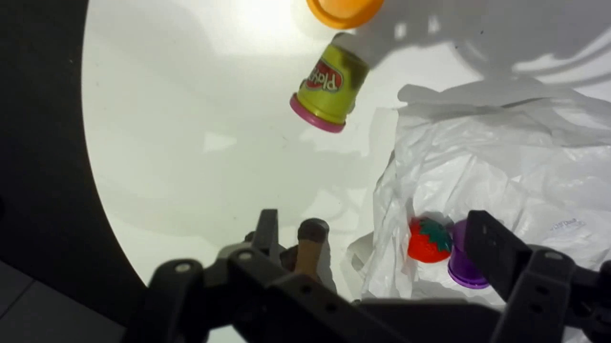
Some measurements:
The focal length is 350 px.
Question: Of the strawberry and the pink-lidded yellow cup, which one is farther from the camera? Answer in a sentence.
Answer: The strawberry, it's more distant.

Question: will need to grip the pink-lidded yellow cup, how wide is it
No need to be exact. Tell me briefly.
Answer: Something like 4 cm.

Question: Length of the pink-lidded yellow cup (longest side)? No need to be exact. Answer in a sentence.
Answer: It's about 6 cm long.

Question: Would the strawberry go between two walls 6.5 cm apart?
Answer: Yes.

